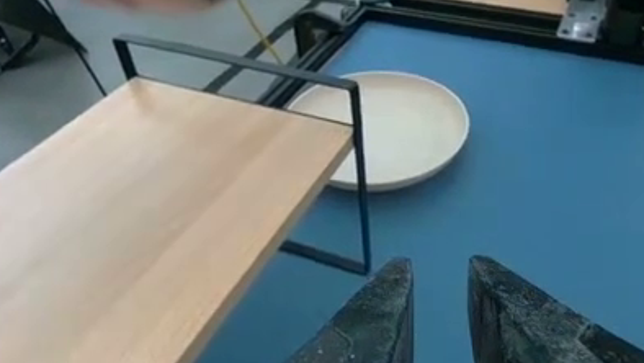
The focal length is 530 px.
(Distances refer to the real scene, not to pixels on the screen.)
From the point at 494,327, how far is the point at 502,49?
68.9cm

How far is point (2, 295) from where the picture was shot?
0.293 meters

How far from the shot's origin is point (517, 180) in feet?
1.669

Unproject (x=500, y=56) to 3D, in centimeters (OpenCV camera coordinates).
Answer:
(24.1, -16.8, 68.9)

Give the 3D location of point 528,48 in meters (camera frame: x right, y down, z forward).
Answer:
(0.283, -0.183, 0.696)

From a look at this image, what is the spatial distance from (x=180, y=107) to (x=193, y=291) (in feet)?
0.577

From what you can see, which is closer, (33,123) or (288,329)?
(288,329)

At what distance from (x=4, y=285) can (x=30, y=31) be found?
287.7 cm

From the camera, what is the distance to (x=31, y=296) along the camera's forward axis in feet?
0.950

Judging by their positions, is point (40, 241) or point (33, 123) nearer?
point (40, 241)

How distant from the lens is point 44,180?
1.190 ft

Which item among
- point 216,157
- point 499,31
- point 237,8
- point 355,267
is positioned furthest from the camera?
point 237,8

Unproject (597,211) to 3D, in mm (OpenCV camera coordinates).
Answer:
(256, 28, 462)

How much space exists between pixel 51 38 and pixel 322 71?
2.711m

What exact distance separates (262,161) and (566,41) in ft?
1.712

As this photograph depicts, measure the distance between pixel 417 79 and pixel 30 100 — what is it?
7.739 ft

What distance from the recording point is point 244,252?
0.291 meters

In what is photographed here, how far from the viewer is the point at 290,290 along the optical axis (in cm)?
44.8

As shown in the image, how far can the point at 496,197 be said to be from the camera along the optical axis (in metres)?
0.495

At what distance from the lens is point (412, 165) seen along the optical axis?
20.95 inches

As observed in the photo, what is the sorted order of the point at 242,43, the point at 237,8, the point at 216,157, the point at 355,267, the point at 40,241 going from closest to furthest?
the point at 40,241
the point at 216,157
the point at 355,267
the point at 242,43
the point at 237,8

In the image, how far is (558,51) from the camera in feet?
2.242

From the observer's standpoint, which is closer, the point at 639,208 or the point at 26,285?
the point at 26,285
